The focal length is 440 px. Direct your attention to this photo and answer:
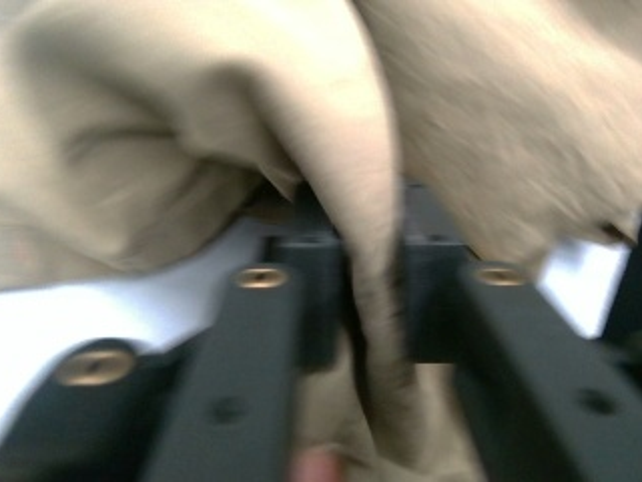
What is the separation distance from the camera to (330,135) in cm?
8.4

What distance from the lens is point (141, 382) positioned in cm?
5.9

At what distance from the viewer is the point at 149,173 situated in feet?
0.397

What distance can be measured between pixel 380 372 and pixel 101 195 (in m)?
0.087

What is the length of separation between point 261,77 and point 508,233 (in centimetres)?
8.2

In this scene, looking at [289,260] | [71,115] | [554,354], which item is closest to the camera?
[554,354]

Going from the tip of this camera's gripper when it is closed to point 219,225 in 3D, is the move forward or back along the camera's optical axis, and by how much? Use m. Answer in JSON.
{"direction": "forward", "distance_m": 0.031}

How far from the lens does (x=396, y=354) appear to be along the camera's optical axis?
9.0 cm

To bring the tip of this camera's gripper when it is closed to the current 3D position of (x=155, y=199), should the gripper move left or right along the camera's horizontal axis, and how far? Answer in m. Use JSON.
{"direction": "left", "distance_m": 0.054}

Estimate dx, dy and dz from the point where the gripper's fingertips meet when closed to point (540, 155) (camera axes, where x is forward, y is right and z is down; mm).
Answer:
(9, 52, -19)

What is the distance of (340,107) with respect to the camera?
0.086m

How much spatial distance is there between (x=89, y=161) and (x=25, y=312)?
4.4 cm

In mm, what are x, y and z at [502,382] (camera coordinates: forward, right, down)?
(60, 25, 20)

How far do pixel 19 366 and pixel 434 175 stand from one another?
121mm

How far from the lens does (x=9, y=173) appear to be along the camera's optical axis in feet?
0.378

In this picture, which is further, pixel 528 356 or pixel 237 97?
pixel 237 97

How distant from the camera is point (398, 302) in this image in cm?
8.7

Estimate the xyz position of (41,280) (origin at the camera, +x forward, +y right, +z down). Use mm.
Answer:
(121, -76, 11)

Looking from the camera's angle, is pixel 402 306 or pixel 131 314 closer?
pixel 402 306

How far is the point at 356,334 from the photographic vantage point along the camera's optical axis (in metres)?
0.093

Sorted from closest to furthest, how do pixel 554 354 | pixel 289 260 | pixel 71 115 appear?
pixel 554 354
pixel 289 260
pixel 71 115

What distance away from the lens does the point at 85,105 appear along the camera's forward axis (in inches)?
4.21

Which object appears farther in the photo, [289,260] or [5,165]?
[5,165]

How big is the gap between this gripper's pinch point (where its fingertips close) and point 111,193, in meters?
0.067

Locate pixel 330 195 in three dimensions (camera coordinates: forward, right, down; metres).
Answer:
(0.087, 0.002, -0.009)

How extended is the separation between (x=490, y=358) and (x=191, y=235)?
0.097m
